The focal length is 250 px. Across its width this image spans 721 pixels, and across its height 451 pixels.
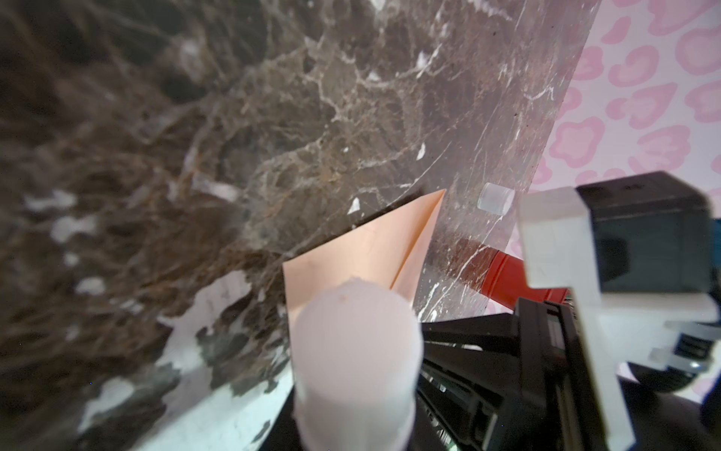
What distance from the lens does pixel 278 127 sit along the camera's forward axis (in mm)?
68

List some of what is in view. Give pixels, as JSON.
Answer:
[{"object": "small clear cap", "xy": [494, 203]}, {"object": "white cylinder", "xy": [352, 352]}]

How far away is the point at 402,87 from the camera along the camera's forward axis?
0.335 ft

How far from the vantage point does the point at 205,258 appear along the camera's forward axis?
0.216 ft

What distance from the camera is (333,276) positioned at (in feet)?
0.357

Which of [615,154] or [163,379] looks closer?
[163,379]

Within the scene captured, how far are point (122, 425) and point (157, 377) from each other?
0.013 m

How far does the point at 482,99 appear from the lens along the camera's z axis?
17.0 centimetres

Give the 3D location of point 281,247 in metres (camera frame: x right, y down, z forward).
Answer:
(-0.023, 0.007, 0.083)

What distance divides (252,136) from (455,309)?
14.59 inches

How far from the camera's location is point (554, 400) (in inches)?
4.44

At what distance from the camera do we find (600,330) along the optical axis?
88 mm

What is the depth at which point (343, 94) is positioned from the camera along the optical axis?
81 millimetres

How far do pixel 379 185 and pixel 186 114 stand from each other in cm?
7.7

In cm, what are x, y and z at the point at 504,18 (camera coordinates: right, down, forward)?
(9.3, -11.6, 15.2)

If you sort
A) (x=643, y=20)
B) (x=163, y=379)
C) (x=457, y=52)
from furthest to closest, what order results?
(x=643, y=20), (x=457, y=52), (x=163, y=379)

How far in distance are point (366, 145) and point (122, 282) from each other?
8.1cm

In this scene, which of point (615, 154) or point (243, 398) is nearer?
point (243, 398)
